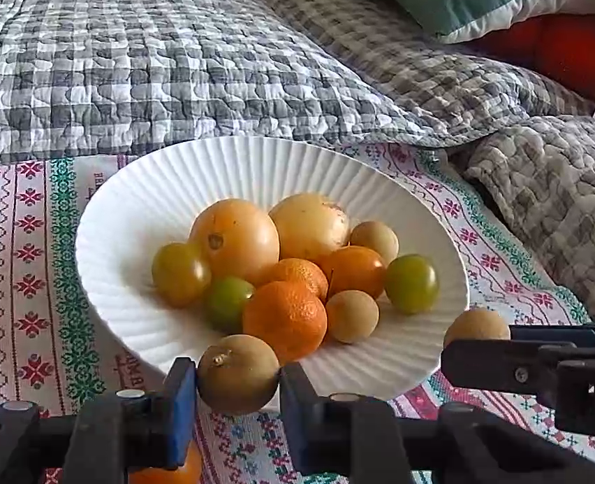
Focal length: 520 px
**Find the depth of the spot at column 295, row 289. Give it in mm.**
227 millimetres

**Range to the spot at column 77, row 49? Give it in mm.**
381 millimetres

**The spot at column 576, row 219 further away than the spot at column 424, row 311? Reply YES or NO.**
YES

